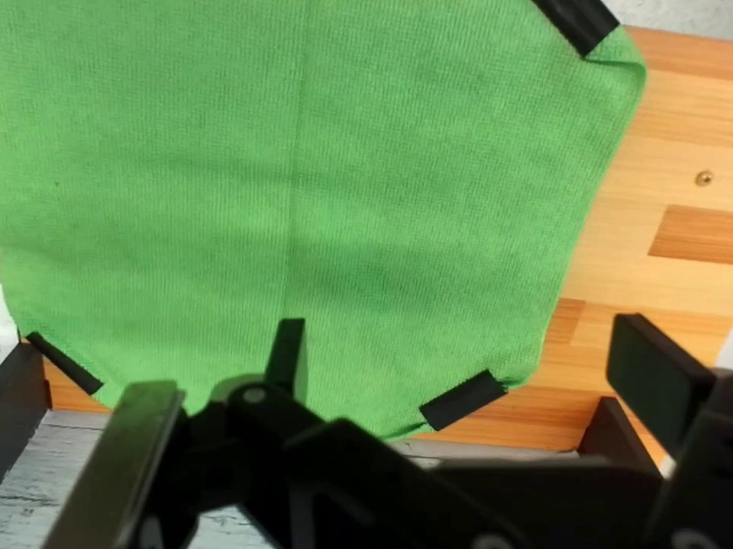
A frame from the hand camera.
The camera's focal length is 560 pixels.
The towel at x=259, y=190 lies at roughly 279 mm from the camera.
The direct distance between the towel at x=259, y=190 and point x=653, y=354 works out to 197 mm.
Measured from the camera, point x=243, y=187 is 279 mm away.
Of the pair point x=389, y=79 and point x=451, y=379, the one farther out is point x=451, y=379.
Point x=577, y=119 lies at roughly 263 mm from the camera.
